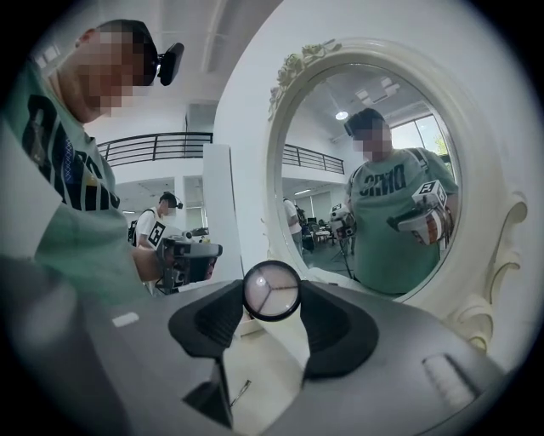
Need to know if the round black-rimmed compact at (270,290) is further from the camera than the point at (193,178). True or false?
false
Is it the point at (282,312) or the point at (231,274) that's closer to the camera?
the point at (282,312)
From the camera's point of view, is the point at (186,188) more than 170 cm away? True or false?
true
